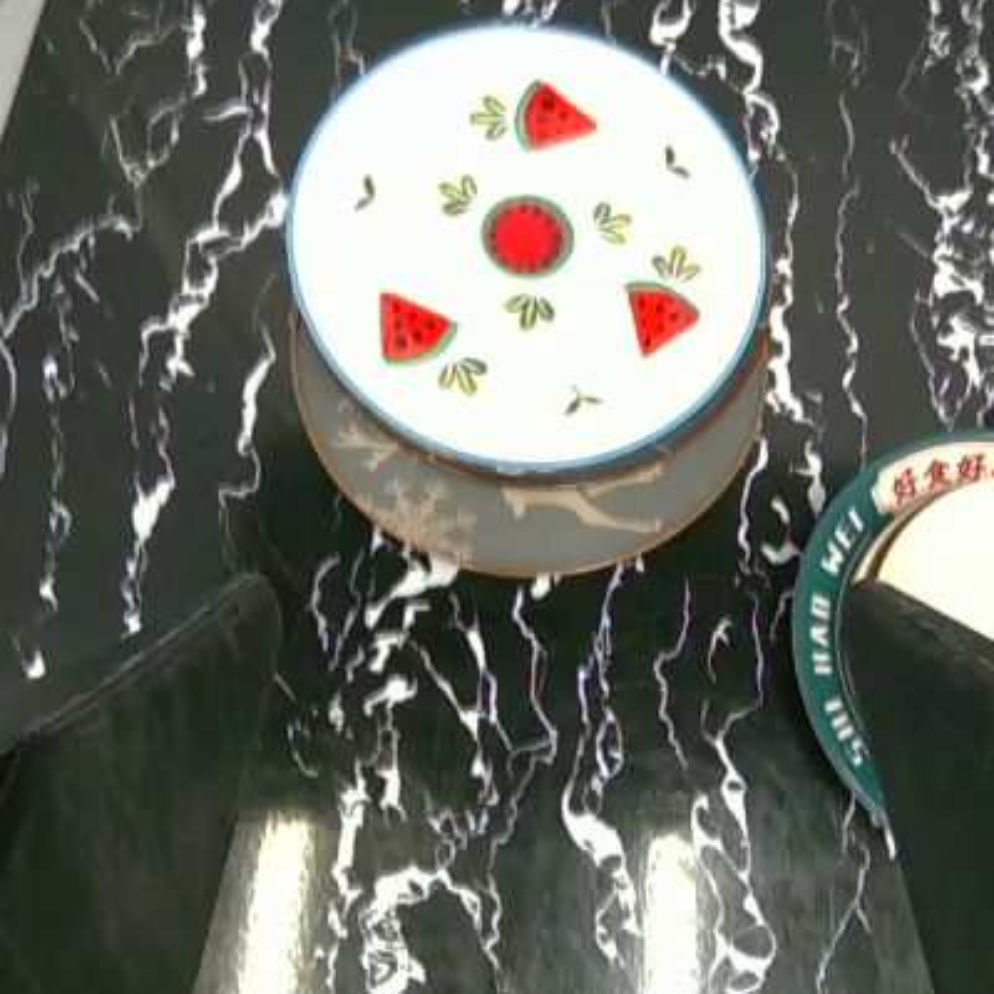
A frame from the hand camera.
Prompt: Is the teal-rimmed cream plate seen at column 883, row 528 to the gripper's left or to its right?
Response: right

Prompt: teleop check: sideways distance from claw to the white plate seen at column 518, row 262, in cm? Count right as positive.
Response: -2.7

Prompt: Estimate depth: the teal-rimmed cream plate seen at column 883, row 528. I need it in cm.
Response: 44.3

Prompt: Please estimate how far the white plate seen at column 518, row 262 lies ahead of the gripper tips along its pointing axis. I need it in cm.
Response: 26.5

